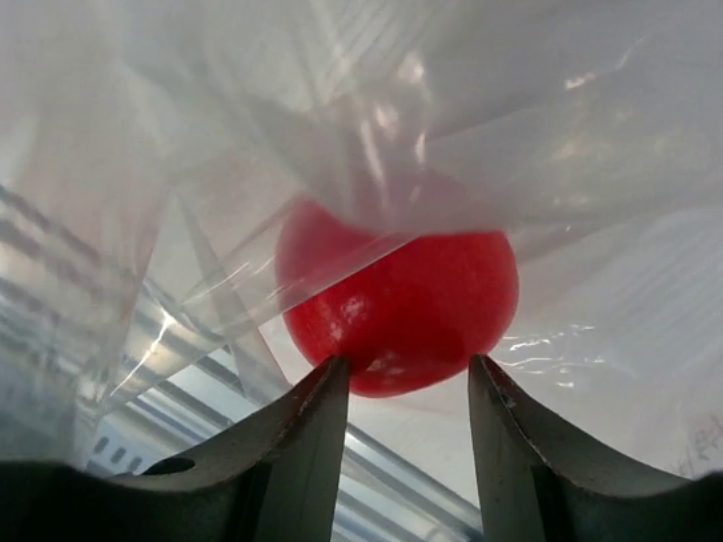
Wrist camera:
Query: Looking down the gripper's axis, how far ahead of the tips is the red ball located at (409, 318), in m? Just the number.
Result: 0.013
